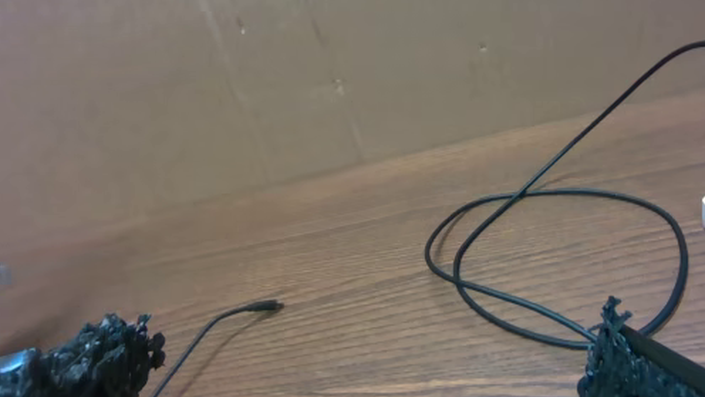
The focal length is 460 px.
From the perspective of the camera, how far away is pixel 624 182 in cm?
41.2

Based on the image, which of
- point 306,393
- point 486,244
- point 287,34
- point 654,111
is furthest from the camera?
point 287,34

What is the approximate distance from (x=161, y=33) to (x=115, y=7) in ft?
0.23

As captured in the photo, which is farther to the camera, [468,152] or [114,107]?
[114,107]

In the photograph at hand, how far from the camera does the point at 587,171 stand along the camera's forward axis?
44.8 cm

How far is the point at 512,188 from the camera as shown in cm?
47.0

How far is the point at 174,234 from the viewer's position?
2.194 ft

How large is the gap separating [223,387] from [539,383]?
23.5 cm

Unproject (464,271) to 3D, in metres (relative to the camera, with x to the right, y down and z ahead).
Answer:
(0.094, 0.061, 0.389)

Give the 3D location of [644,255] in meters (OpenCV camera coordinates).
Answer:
(0.216, 0.042, 0.332)

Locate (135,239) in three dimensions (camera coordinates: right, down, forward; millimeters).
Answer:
(-322, 61, 703)

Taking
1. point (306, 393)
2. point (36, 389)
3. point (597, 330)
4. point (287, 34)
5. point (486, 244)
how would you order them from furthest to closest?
1. point (287, 34)
2. point (486, 244)
3. point (306, 393)
4. point (597, 330)
5. point (36, 389)

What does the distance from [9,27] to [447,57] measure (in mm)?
624

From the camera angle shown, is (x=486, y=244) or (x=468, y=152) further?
(x=468, y=152)

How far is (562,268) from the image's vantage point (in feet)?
1.15

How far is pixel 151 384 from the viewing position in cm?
40.4

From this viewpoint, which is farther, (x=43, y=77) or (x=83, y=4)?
(x=43, y=77)

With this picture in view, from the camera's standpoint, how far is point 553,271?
352 mm

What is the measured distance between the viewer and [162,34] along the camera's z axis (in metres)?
0.63

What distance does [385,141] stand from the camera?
638mm

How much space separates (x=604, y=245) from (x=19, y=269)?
32.95 inches

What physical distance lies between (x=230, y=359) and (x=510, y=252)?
0.25 meters

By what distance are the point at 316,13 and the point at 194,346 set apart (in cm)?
40.5
